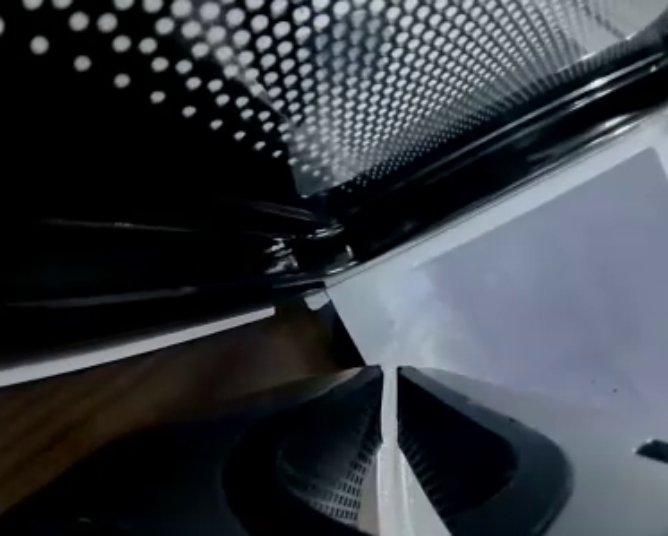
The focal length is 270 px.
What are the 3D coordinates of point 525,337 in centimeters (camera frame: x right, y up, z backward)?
(28.1, -11.4, -34.1)

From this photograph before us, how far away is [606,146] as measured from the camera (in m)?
0.081

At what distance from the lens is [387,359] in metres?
0.159

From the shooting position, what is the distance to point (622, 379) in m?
0.209

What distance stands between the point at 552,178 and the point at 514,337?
33.2 centimetres

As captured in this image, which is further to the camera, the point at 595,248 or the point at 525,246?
the point at 525,246

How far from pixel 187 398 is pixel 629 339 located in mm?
418

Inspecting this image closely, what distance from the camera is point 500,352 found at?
350 millimetres

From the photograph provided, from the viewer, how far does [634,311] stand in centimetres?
19.0

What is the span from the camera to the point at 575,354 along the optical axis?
288 millimetres

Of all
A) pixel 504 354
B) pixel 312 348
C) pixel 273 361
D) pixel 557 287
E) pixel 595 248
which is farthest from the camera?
pixel 504 354

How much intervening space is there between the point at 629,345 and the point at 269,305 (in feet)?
1.294

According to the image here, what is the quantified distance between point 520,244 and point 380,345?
289 millimetres

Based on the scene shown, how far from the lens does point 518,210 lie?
4.42 inches

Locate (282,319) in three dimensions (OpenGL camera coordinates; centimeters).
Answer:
(-2.8, -2.7, -14.5)

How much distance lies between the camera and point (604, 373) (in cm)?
23.6

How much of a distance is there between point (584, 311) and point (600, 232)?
5.18 inches

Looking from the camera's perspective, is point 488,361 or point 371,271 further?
point 488,361

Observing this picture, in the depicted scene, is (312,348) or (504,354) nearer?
(312,348)

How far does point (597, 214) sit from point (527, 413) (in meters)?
0.271

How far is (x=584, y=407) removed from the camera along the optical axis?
22.6 centimetres

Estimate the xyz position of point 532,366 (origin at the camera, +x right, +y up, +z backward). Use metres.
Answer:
(0.291, -0.159, -0.333)

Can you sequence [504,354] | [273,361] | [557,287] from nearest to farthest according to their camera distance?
[273,361] < [557,287] < [504,354]
